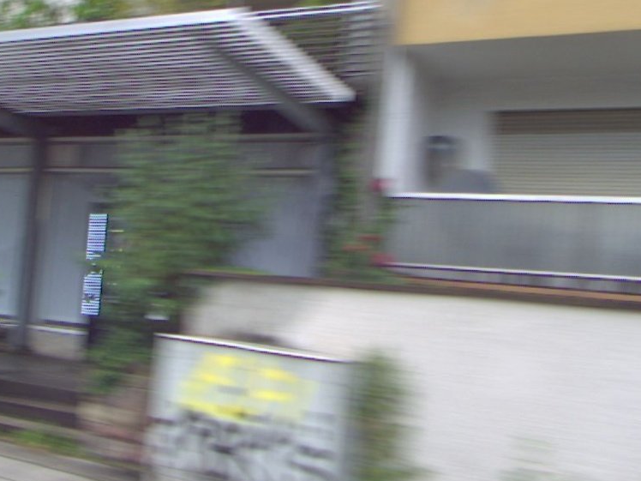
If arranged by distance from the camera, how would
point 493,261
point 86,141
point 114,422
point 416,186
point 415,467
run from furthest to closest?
point 86,141
point 416,186
point 493,261
point 114,422
point 415,467

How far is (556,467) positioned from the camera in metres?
5.51

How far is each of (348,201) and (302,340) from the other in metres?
3.45

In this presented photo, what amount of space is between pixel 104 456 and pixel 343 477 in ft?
7.43

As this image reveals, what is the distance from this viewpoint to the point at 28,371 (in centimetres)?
905

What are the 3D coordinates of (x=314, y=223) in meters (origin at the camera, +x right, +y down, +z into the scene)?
(-0.08, -0.17, 9.52)

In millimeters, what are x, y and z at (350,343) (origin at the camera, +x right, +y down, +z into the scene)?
(210, 727, 6192)

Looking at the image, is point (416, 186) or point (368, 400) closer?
point (368, 400)

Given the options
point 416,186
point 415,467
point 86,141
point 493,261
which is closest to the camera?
point 415,467

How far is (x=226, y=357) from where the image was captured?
19.7 feet

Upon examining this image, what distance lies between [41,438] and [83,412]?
0.54 m

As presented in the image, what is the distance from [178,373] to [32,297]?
234 inches

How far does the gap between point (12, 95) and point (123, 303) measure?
4376 mm

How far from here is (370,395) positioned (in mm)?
5939

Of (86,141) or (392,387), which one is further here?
(86,141)

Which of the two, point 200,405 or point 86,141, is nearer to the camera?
point 200,405

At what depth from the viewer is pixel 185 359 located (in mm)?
6144

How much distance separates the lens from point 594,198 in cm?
881

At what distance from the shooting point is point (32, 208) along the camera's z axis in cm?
1131

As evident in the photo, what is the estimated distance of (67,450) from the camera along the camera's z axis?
22.9 ft

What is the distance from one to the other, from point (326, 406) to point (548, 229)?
166 inches

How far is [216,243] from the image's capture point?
706cm

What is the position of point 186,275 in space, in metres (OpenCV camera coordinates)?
(-1.15, 0.29, 7.14)
